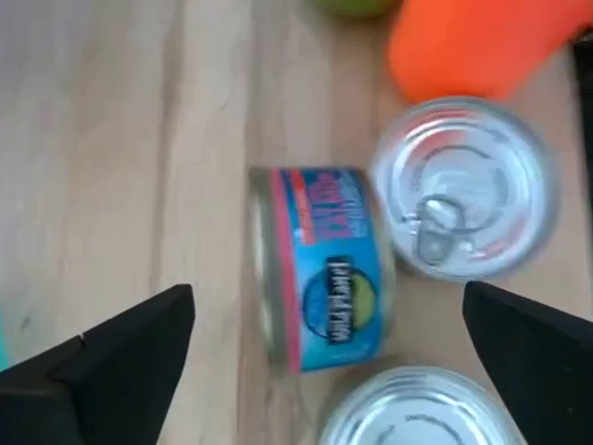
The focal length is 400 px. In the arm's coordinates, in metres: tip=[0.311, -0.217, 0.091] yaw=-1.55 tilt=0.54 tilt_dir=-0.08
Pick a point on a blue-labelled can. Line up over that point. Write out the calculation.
Blue-labelled can: at (325, 284)
Going straight down, the gripper lands at: (314, 298)
Error right in the picture ~ 0.004 m
Error up in the picture ~ 0.005 m
Picture right, in the arm's axes = (cos(yaw), sin(yaw)) = (cos(-1.55), sin(-1.55)) = (0.021, -1.000)
Picture up, in the arm's axes = (-sin(yaw), cos(yaw)) = (1.000, 0.021)
Move = error right * picture right + error up * picture up = 0.004 * (0.021, -1.000) + 0.005 * (1.000, 0.021) = (0.005, -0.004) m
Target = tip + move = (0.311, -0.217) + (0.005, -0.004) = (0.316, -0.221) m
Length of the move = sqrt(0.005**2 + (-0.004)**2) = 0.006 m
Lined up before moving (within 0.02 m)? 0.006 < 0.02, so yes
